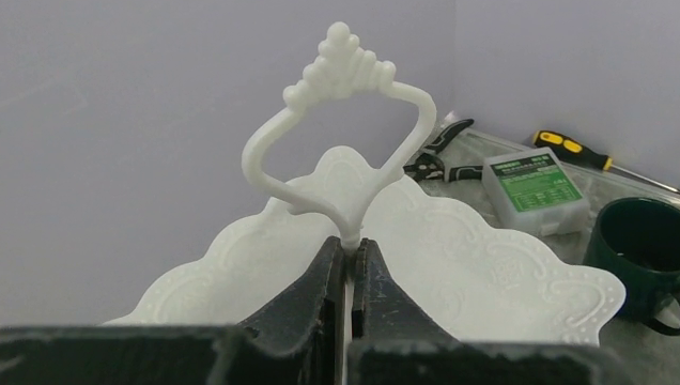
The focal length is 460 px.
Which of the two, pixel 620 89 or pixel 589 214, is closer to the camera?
pixel 589 214

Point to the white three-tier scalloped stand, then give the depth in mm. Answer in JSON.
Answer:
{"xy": [499, 270], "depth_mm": 179}

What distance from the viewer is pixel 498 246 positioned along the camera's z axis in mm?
183

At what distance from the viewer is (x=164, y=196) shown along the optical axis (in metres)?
0.349

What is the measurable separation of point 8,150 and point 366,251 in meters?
0.232

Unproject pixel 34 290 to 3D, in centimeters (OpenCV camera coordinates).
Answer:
(-18.7, 6.0, 29.6)

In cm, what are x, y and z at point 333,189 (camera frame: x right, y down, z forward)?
(-0.3, -0.1, 20.4)

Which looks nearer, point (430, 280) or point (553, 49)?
point (430, 280)

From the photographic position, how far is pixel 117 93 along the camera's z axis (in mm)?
296

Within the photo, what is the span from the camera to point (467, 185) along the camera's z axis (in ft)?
1.888

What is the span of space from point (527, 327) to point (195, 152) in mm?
275

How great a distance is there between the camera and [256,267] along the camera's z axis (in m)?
0.174

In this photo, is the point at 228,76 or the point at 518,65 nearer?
the point at 228,76

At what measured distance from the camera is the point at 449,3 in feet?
1.905

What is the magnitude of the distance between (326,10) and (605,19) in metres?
0.319

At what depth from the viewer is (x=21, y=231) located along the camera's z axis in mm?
279

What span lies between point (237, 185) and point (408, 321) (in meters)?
0.338

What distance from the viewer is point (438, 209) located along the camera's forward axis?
0.645 ft
